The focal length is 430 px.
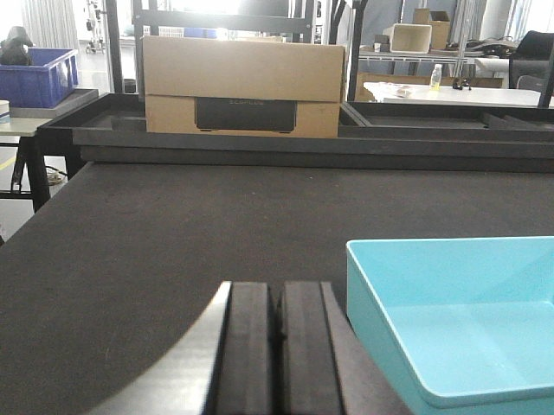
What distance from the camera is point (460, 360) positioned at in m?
0.487

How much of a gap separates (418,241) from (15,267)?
562 millimetres

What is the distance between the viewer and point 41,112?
1482mm

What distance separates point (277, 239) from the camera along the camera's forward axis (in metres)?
0.724

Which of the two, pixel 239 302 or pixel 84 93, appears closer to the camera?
pixel 239 302

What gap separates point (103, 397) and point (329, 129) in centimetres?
78.6

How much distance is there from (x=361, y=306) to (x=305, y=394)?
1.435 feet

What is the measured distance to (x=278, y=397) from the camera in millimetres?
82

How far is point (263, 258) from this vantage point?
26.15 inches

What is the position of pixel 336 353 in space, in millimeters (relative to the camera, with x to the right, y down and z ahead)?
(14, 33, 85)

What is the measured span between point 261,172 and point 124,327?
22.02 inches

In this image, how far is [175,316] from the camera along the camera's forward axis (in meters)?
0.537

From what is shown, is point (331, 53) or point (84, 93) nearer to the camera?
point (331, 53)

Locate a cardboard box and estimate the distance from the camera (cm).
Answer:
(242,86), 99.5 cm

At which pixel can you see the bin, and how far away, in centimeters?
(459, 320), 54.8 centimeters

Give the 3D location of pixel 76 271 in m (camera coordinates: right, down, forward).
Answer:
(-0.269, 0.119, 0.616)

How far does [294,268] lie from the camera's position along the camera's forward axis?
2.114 feet

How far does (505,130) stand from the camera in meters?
1.299

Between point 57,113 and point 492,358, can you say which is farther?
point 57,113
